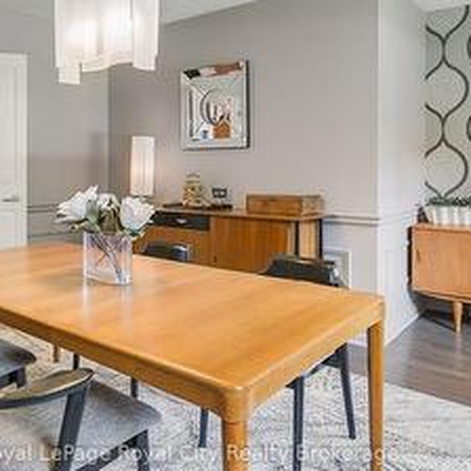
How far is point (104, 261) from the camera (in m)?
1.905
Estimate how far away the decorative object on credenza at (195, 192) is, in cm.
405.1
